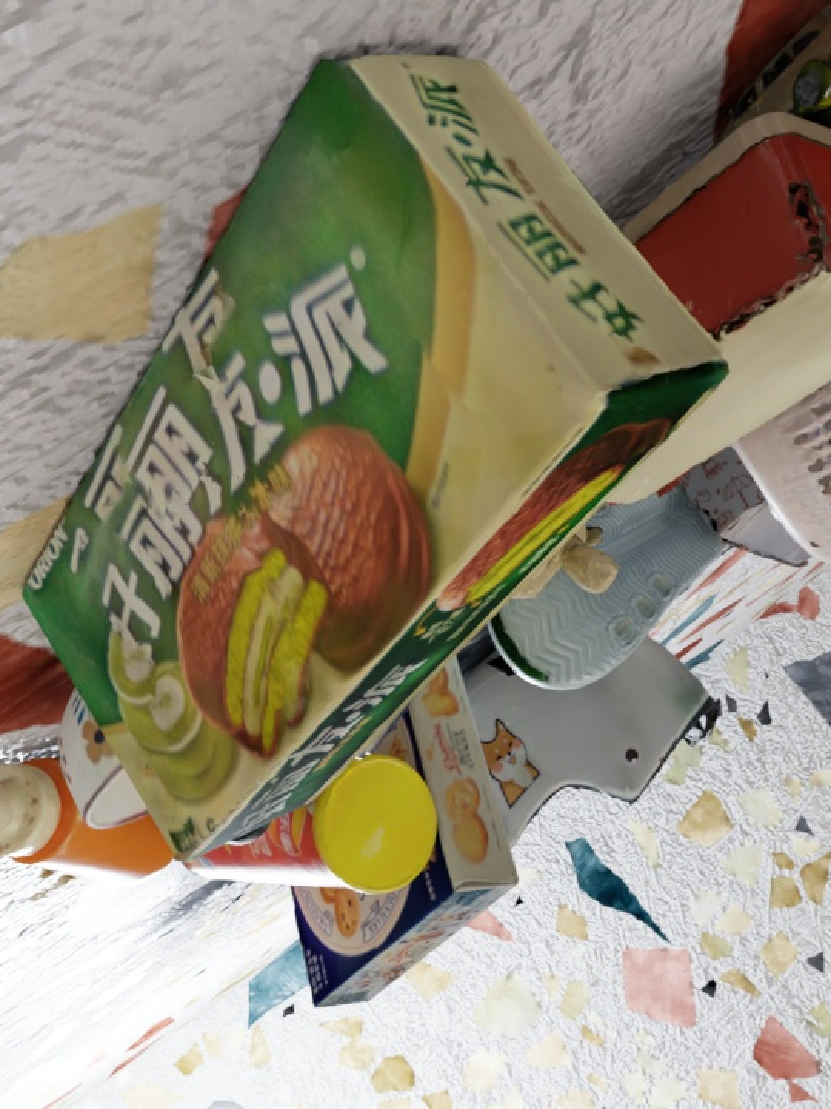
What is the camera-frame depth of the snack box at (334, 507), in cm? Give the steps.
Opposite edges: (573, 172), (75, 686)
Actual span across the line of sight: about 21.1 cm
Span in pixels = sqrt((573 - 75)^2 + (686 - 172)^2) = 716 px
Focal length: about 1410 px
Depth = focal length * actual span / span in pixels = 1410 * 21.1 / 716 = 41.6 cm
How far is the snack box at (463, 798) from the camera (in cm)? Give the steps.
Opposite edges: (455, 661), (318, 1005)
Actual span across the line of sight: about 22.3 cm
Span in pixels = sqrt((455 - 318)^2 + (1005 - 661)^2) = 370 px
Depth = focal length * actual span / span in pixels = 1410 * 22.3 / 370 = 85.0 cm
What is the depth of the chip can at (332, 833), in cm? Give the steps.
Opposite edges: (208, 878), (401, 759)
Actual span across the line of sight: about 13.1 cm
Span in pixels = sqrt((401 - 208)^2 + (878 - 759)^2) = 227 px
Depth = focal length * actual span / span in pixels = 1410 * 13.1 / 227 = 81.4 cm
